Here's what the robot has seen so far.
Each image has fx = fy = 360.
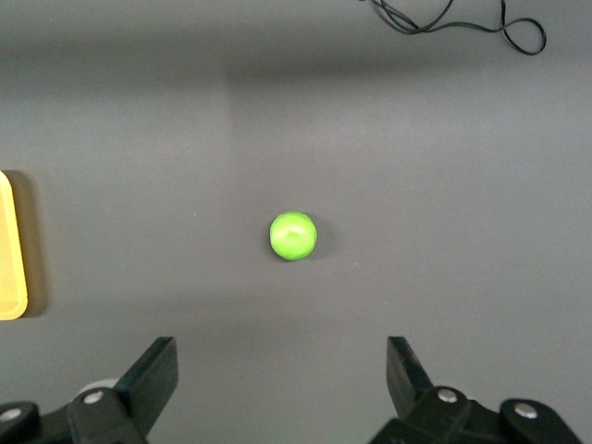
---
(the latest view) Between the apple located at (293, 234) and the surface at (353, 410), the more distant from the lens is the surface at (353, 410).
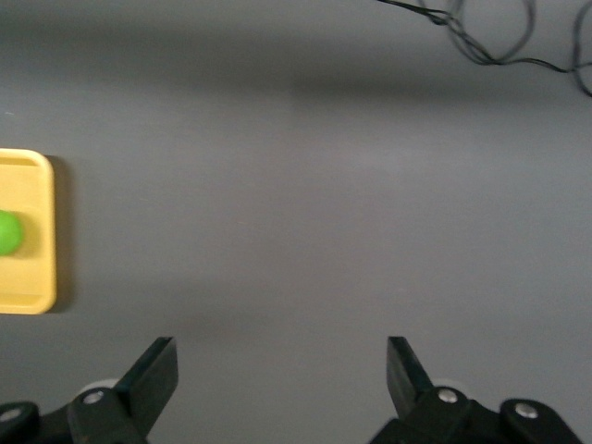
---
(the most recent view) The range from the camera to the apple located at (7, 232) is 54.7 centimeters.
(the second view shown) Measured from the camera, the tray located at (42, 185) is 55.8 centimeters away.
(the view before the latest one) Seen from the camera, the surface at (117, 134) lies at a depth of 60.8 centimeters.
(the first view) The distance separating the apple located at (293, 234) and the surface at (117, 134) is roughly 35.2 centimeters.
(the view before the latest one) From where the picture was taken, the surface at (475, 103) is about 59.3 centimeters away.
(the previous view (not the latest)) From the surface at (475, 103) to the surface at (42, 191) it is 76.0 centimeters.
